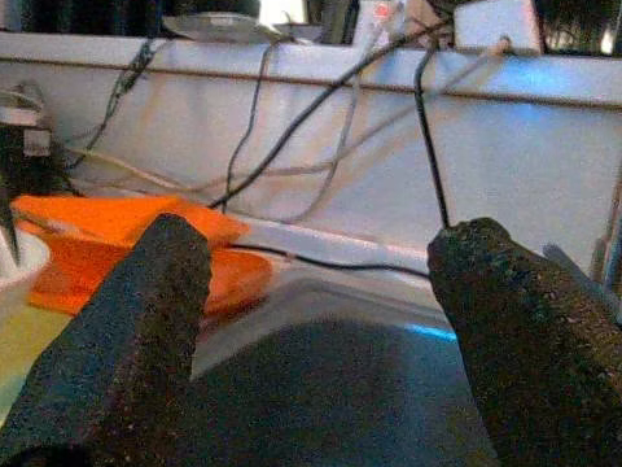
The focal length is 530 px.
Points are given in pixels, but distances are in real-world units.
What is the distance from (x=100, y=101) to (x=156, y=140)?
112 mm

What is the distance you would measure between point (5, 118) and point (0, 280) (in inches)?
20.48

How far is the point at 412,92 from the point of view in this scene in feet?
1.646

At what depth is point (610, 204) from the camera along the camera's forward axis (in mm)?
443

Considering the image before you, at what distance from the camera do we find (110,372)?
0.061 m

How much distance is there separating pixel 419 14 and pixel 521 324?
0.486 m

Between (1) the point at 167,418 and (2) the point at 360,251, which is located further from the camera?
(2) the point at 360,251

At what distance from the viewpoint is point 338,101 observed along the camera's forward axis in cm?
53.0

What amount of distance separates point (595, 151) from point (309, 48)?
282 mm

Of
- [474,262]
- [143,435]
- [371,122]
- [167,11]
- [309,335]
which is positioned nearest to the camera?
[143,435]

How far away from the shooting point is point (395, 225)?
531 millimetres

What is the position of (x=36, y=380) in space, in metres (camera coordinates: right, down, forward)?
(-0.033, 0.018, 0.063)

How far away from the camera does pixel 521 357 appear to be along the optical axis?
77 millimetres

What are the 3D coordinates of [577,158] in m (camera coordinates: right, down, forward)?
(0.225, -0.064, 0.449)

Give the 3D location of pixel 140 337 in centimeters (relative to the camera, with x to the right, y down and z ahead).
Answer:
(-2.2, 1.3, 6.6)

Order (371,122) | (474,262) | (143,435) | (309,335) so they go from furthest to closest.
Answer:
1. (371,122)
2. (309,335)
3. (474,262)
4. (143,435)

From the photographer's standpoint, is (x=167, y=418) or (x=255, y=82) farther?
(x=255, y=82)

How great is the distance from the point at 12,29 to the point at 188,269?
0.926 metres

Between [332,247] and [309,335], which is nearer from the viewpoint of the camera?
[309,335]

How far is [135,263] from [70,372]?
2.2 cm

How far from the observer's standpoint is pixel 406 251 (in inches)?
20.85

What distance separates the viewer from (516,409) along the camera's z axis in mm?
79

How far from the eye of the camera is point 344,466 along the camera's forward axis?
0.454 m
